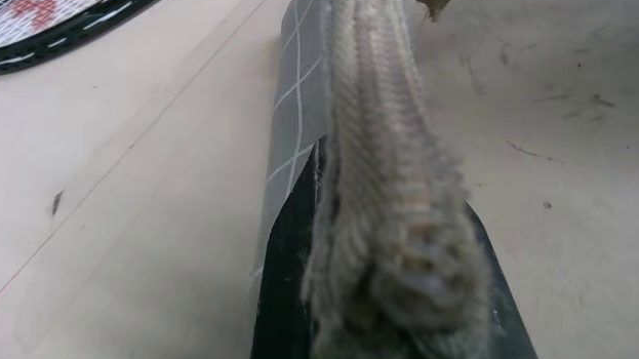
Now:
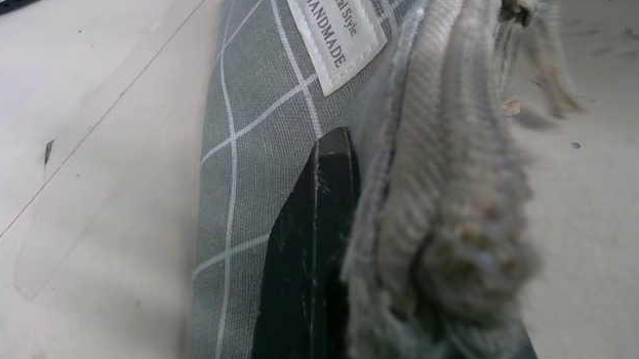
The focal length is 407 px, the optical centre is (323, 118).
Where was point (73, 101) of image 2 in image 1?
[83, 153]
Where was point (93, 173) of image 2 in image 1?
[98, 225]
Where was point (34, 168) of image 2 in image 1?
[41, 219]
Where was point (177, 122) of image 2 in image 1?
[180, 177]
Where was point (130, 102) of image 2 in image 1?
[137, 156]
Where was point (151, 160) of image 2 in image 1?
[153, 213]
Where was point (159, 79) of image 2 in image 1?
[165, 134]
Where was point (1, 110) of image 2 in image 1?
[16, 161]
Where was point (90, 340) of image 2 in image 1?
out of view
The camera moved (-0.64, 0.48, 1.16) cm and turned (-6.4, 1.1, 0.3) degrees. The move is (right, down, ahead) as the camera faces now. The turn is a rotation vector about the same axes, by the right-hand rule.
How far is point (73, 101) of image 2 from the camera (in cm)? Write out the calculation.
Match in image 1: (83, 153)
Lens distortion: small
Corrected for the turn = (83, 153) rotated by (6.4, -1.1, -0.3) degrees = (73, 109)
Disparity in y = 109 - 101 = 8 px, too small to triangulate
Depth ≈ 21.0 cm
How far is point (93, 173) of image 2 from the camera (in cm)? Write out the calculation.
Match in image 1: (98, 225)
Lens distortion: small
Corrected for the turn = (98, 225) rotated by (6.4, -1.1, -0.3) degrees = (93, 180)
Disparity in y = 180 - 173 = 7 px, too small to triangulate
Depth ≈ 17.4 cm
